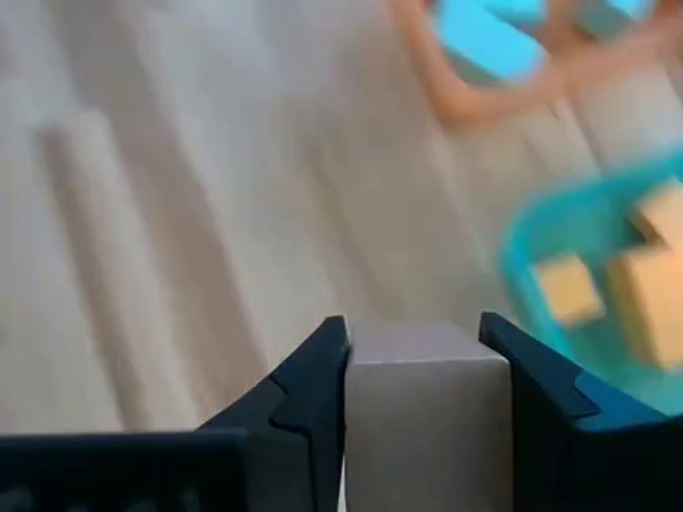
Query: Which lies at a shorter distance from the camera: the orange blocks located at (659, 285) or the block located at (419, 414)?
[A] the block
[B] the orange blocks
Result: A
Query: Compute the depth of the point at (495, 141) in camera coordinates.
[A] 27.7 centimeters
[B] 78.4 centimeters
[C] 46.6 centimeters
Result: A
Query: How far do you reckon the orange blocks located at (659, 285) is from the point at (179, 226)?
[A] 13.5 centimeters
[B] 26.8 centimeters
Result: B
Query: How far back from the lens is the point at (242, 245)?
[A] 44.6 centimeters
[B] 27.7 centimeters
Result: B
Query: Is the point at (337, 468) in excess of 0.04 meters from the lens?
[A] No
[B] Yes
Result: B
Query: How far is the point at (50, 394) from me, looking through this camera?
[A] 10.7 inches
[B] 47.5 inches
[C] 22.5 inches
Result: A
